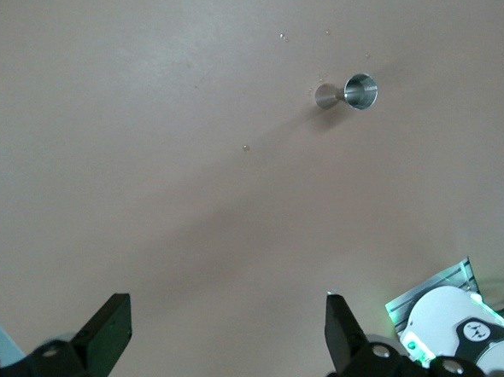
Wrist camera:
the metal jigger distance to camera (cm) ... 44.0
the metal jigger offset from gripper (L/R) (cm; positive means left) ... -15.4
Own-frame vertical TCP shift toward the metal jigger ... up
